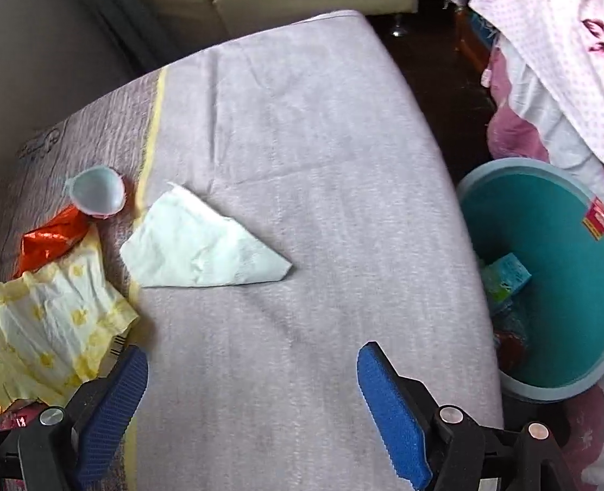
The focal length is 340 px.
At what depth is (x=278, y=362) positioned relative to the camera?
20.2 centimetres

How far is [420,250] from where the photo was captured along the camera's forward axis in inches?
8.35

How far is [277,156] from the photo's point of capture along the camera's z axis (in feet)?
0.866

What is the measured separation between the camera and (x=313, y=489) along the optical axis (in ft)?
0.542

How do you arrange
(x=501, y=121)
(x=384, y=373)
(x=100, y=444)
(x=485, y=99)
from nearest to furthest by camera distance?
1. (x=100, y=444)
2. (x=384, y=373)
3. (x=501, y=121)
4. (x=485, y=99)

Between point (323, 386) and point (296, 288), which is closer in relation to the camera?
point (323, 386)

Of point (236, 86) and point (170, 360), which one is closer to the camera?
point (170, 360)

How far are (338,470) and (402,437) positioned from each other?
0.406 feet

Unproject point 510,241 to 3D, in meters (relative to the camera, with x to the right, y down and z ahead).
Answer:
(0.285, -0.009, 0.389)

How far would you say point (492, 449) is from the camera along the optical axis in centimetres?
6.4

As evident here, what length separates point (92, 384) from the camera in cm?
7.7

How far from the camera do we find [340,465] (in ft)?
0.553

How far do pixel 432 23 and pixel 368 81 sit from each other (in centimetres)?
112.5

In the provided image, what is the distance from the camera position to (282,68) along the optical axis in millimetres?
309

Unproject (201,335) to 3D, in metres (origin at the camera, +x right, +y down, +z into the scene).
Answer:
(-0.070, 0.063, 0.220)

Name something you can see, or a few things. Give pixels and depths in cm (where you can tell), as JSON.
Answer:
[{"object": "teal bin", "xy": [568, 260]}, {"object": "tissue", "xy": [199, 250], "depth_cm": 23.3}]

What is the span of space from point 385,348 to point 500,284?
260mm

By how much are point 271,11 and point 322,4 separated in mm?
158
